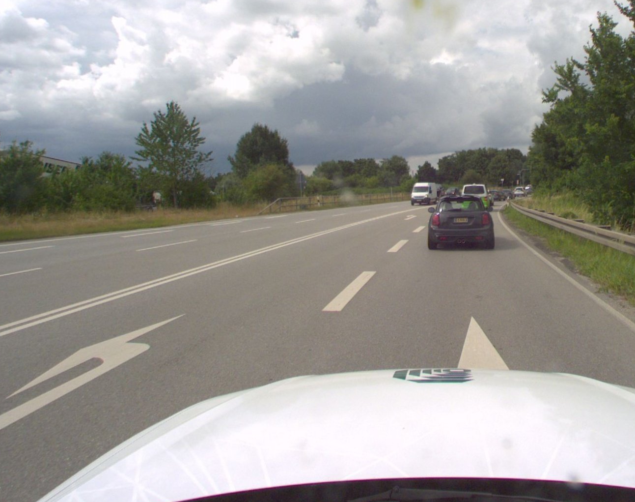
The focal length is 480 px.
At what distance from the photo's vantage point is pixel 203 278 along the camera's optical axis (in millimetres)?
9584

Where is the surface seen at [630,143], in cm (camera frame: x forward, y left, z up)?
(1325, -997, 330)

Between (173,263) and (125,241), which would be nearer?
(173,263)

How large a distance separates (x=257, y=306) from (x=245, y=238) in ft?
36.2

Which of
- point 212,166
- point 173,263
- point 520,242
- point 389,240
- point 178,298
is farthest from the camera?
point 212,166

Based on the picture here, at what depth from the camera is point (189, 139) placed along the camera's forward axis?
137 feet

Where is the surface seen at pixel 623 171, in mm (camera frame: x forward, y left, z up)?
(12303, -8980, 2212)

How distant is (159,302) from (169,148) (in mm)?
35985

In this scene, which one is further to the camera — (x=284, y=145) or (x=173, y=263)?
(x=284, y=145)

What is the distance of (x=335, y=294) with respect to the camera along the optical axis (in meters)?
7.35

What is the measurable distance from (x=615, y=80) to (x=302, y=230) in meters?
12.8

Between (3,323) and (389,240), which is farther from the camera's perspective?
(389,240)

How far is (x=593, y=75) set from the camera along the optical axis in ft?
44.3

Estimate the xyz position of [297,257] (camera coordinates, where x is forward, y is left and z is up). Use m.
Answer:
(11.77, 0.37, -0.13)

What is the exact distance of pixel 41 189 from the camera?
113ft

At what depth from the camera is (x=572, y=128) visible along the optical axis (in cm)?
1301

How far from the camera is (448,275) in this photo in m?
8.34

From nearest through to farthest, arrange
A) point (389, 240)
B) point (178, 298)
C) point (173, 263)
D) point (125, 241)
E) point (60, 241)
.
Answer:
1. point (178, 298)
2. point (173, 263)
3. point (389, 240)
4. point (125, 241)
5. point (60, 241)

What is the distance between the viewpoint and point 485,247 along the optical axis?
12050 mm

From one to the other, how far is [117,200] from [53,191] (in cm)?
425

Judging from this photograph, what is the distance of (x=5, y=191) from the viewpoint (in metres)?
33.2

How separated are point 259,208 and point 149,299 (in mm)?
34231

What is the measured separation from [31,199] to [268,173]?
2288cm
